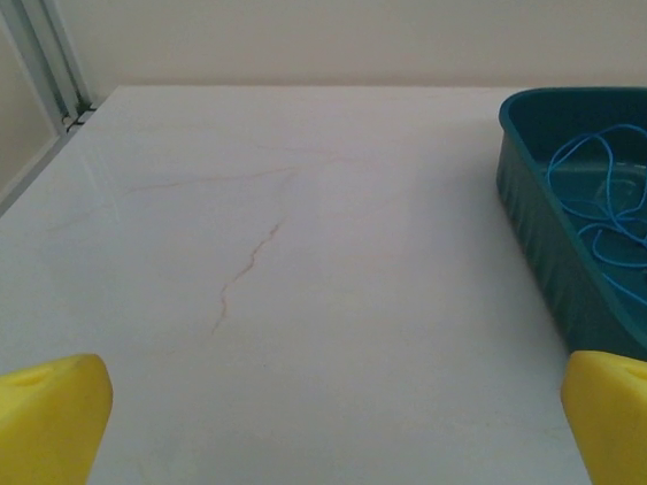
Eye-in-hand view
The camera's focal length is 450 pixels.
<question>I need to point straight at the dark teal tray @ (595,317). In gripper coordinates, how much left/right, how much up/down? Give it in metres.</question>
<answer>0.115 meters right / 0.056 meters down.</answer>
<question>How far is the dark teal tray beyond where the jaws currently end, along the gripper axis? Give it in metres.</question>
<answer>0.087 meters.</answer>
